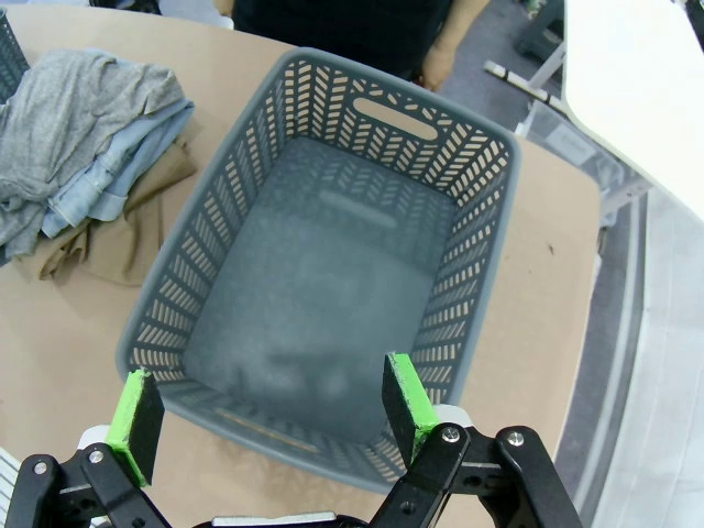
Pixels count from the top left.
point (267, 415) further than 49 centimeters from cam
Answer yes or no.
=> No.
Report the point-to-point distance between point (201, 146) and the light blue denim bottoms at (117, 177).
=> Approximately 12.1 centimeters.
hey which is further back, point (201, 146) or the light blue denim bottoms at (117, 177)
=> Point (201, 146).
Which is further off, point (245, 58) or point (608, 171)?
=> Point (608, 171).
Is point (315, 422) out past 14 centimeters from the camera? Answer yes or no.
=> Yes.
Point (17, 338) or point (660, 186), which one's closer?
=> Point (17, 338).
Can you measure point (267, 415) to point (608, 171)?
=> Approximately 164.3 centimeters.
